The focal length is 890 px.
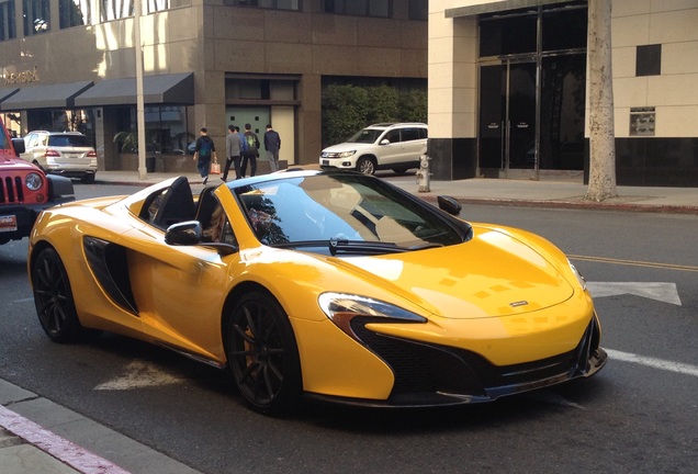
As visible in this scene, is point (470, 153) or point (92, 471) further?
point (470, 153)

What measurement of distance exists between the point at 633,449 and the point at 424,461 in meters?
1.02

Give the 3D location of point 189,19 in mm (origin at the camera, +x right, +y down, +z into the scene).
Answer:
(-6523, -8899, 36281)

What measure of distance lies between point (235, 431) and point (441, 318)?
1.29 meters

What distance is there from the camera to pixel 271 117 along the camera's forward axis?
38500mm

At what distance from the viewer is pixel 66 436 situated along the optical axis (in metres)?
4.72

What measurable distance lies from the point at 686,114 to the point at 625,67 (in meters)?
1.87

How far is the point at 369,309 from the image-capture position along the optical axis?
14.6 feet

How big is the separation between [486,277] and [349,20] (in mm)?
36183

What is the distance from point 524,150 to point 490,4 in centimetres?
422

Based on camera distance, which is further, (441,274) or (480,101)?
(480,101)

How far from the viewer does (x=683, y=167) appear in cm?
2047

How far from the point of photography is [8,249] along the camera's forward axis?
12555 mm

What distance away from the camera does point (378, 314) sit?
441 cm

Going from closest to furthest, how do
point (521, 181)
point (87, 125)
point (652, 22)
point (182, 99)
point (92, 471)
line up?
point (92, 471), point (652, 22), point (521, 181), point (182, 99), point (87, 125)

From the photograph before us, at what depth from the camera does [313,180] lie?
597cm

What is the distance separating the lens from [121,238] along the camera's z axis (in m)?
6.18

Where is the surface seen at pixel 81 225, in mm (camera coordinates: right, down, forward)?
(-1992, -86, 6621)

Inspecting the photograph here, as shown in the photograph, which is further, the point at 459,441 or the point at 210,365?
the point at 210,365

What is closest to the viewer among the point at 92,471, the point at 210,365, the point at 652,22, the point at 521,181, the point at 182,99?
the point at 92,471

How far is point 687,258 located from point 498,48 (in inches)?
647

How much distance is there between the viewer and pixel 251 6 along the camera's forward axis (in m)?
36.8

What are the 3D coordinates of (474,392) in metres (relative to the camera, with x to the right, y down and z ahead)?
(0.62, 0.76, 4.37)
